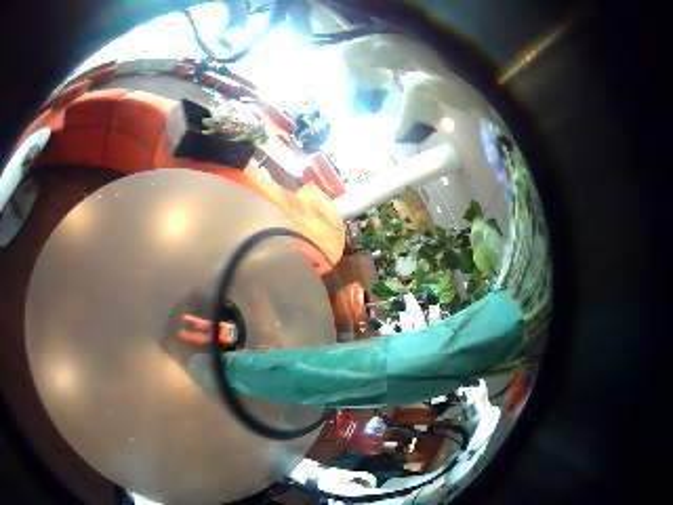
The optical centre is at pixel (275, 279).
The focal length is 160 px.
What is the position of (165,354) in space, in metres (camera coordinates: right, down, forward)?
(-0.178, 0.123, 0.213)

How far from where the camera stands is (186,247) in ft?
0.965

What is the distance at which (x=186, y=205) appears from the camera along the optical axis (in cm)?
31.6

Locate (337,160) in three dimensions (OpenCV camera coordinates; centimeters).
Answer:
(177.2, -329.7, 348.8)

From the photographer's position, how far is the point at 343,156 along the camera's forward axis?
11.006ft

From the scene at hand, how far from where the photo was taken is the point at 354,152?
10.392 ft

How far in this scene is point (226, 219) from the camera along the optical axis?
0.387 metres

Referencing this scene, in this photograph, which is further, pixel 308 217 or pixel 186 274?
pixel 308 217

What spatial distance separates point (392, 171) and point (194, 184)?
3432 mm

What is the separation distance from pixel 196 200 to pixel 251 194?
0.211 m

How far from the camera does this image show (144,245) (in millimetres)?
234

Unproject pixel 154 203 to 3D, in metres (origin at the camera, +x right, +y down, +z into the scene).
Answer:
(-0.252, -0.164, 0.263)

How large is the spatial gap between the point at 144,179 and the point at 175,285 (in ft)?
0.861

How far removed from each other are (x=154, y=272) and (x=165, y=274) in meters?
0.020

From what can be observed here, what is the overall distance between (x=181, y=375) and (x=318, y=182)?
3336 mm

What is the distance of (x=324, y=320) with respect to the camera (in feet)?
0.447

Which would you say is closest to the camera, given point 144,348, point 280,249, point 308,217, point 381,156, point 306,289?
point 280,249

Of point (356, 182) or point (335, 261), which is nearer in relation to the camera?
point (335, 261)

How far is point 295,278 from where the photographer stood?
0.401 feet

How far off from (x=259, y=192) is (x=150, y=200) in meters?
0.584

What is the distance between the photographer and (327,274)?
121mm

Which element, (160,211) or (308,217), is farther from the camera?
(308,217)

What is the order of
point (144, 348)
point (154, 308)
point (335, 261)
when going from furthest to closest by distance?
1. point (335, 261)
2. point (154, 308)
3. point (144, 348)
